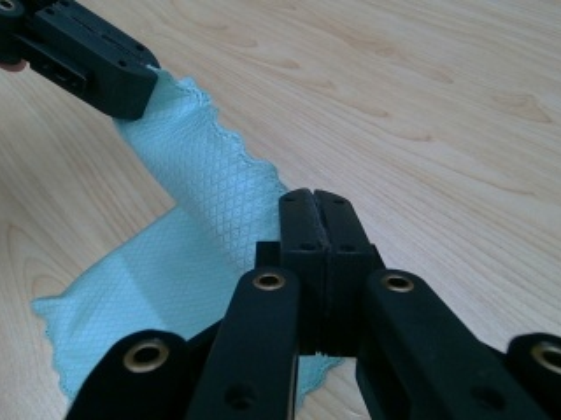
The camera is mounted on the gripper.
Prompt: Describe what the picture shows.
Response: A light blue textured cloth with wavy edges lies partly folded on a light wood-grain surface, with a black gripper holding one end at the upper left and another black gripper in the foreground.

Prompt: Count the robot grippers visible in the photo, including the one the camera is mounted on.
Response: Two grippers

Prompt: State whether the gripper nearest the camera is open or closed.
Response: Closed

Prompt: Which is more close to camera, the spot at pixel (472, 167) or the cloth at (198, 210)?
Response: cloth at (198, 210)

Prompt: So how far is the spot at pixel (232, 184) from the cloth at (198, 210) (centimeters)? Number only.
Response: 1.8

